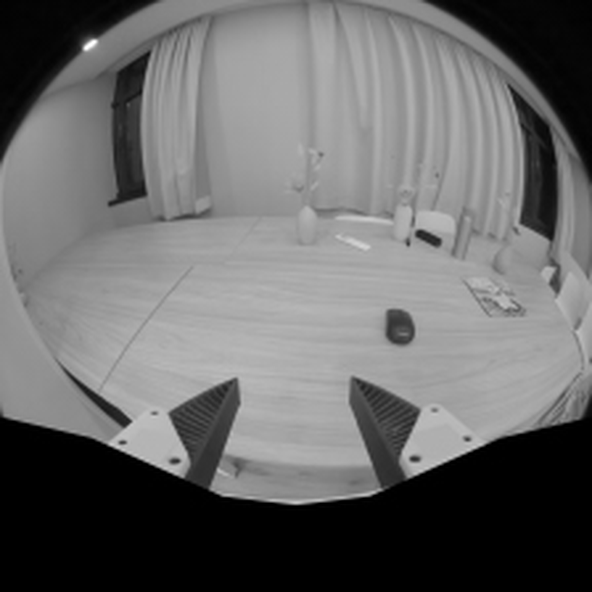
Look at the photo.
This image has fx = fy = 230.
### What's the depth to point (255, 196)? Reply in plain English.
It's about 55.5 in away.

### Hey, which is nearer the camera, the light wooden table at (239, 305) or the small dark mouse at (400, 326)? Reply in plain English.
It's the small dark mouse.

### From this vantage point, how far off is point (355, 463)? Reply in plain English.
It's roughly 9.7 in from the lens.

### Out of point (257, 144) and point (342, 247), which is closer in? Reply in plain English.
It's point (342, 247).

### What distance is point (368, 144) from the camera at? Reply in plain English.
I'd estimate 42.1 in.

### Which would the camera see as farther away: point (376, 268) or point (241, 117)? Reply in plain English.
Point (241, 117), it's more distant.

